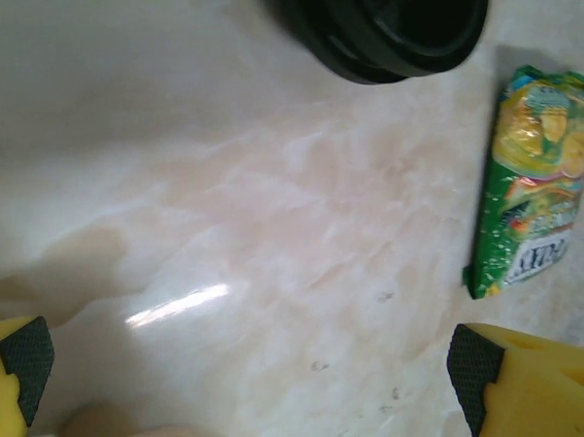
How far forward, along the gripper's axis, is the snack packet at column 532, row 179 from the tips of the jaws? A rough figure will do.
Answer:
About 157 mm
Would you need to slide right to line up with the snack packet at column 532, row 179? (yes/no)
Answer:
Yes
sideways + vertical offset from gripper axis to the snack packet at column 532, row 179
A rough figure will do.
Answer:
173 mm right, then 29 mm down
